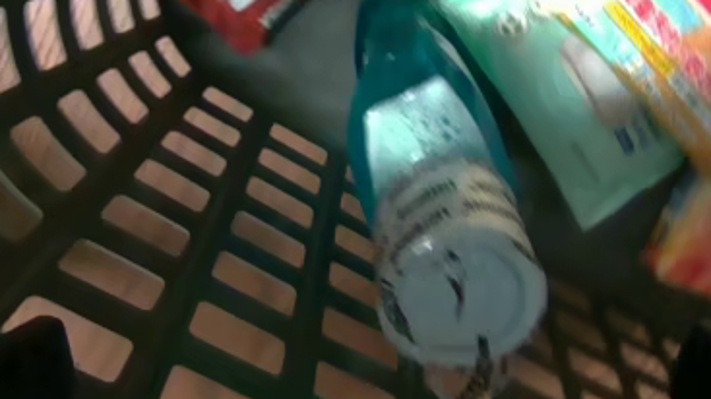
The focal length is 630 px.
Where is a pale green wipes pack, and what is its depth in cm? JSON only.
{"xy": [609, 153], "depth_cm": 26.5}
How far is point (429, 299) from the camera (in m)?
0.116
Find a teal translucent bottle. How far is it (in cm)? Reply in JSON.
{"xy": [463, 281], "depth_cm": 11.5}
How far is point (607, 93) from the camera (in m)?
0.256
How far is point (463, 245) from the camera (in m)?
0.114
